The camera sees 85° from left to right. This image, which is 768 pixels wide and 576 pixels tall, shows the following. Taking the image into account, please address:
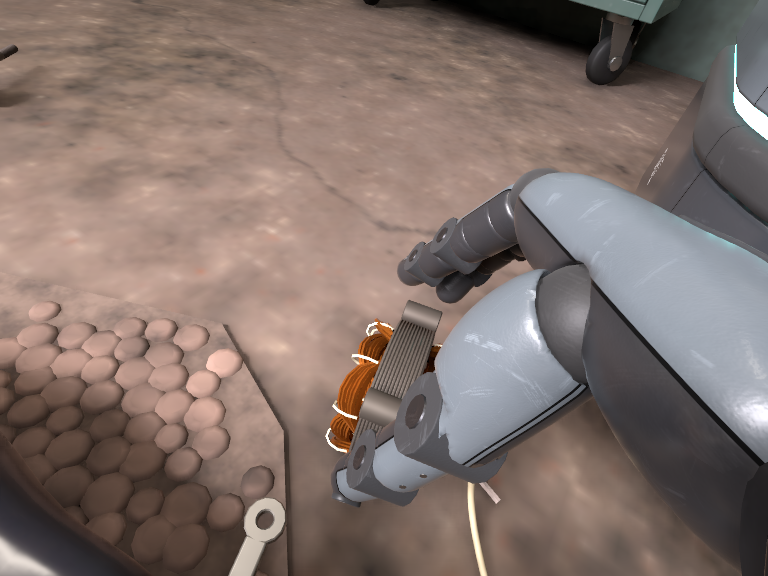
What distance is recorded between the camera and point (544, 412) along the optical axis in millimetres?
87

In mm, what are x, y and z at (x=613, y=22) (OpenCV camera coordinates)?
(431, -498, 785)

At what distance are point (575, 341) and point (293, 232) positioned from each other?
11.34 inches

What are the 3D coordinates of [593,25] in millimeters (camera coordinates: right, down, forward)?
(557, -698, 1113)

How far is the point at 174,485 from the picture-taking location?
18.9 cm

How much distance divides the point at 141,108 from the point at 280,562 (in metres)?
0.46

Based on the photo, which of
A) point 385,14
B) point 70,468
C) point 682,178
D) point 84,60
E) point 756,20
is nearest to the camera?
point 70,468

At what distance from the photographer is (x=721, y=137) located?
187 mm

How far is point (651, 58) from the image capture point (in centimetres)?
108.1

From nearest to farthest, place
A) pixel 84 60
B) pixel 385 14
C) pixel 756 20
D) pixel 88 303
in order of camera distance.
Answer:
pixel 88 303 < pixel 756 20 < pixel 84 60 < pixel 385 14

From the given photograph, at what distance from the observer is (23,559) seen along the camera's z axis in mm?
117

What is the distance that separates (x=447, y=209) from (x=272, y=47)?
47.2 centimetres

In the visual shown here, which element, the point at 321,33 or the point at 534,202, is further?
the point at 321,33

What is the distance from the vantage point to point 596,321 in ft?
0.24

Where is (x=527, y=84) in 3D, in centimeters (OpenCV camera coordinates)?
(26.2, -37.2, 76.5)

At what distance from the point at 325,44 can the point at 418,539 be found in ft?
2.53

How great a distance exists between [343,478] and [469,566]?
0.09m

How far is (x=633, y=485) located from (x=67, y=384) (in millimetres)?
304

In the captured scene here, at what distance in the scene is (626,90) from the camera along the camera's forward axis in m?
0.86

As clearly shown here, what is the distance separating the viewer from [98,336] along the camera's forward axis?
0.23 m

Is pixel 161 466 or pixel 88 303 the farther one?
pixel 88 303

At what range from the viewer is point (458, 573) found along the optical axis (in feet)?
0.61

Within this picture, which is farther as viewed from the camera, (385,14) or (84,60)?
(385,14)
